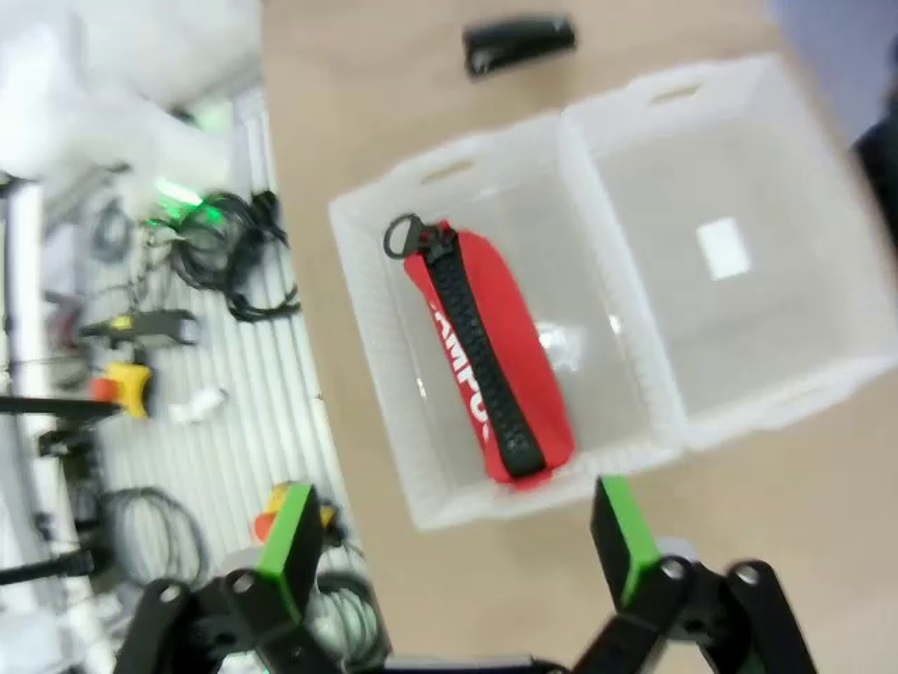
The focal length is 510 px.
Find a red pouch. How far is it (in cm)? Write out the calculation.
Pixel: (487, 333)
Opposite edges: (431, 225), (547, 476)
Span in the image = sqrt((547 - 431)^2 + (476 - 225)^2) = 277 px
Real span: about 20.9 cm
Distance from the camera = focal length * real span / span in the image = 510 * 20.9 / 277 = 38.5 cm
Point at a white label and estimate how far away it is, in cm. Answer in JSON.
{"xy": [721, 242], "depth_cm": 40.4}
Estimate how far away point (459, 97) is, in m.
0.488
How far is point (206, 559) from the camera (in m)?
0.666
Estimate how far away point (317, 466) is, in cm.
63.2
